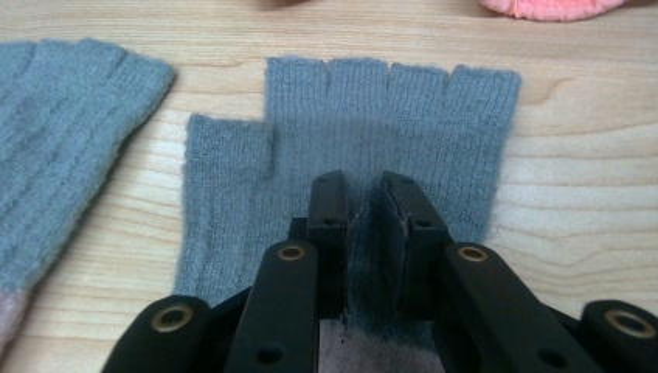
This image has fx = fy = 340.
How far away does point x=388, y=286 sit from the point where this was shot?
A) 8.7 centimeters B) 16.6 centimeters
A
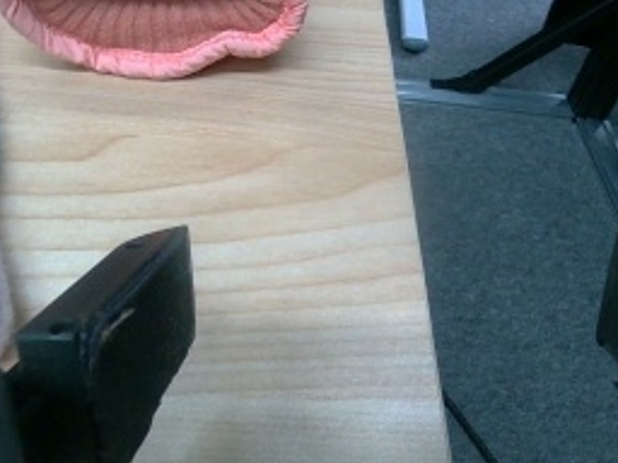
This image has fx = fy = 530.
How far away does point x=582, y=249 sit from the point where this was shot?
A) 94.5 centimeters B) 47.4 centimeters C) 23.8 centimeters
A
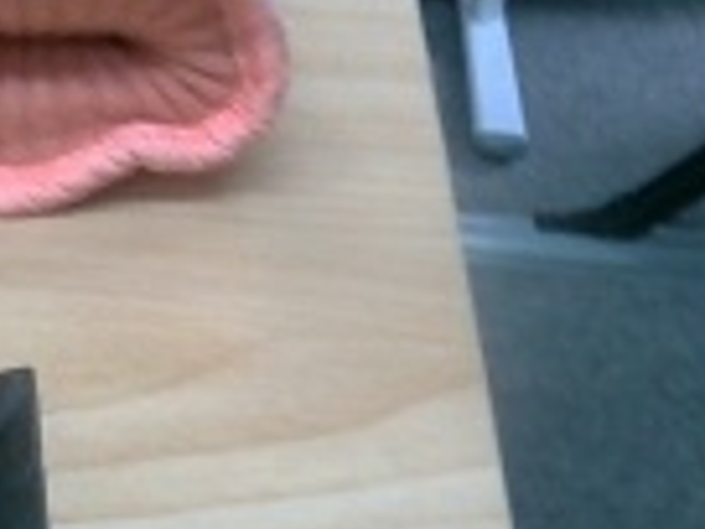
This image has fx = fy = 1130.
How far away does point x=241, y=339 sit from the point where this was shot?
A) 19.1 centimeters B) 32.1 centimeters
A
